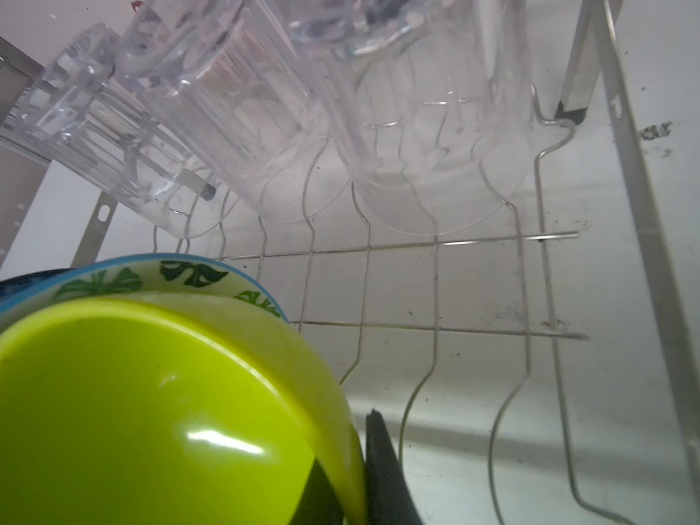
| range offset point (67,192) behind point (697,239) | 32 cm |
| lens-to-point (344,307) distance | 20 cm |
| point (526,285) depth estimate | 16 cm |
